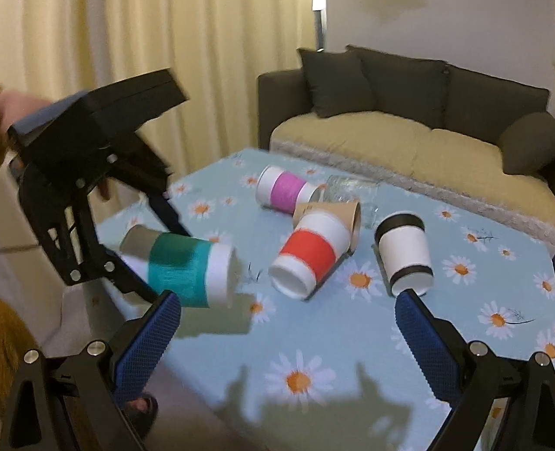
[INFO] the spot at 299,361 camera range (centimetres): 24.1
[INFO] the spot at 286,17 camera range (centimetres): 116.0
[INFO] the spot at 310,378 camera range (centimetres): 22.5
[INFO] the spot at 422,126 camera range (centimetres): 100.0
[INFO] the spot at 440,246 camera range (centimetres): 36.4
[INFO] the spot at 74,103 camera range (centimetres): 8.8
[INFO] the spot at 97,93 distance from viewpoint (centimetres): 9.2
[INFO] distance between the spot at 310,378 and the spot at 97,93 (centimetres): 27.2
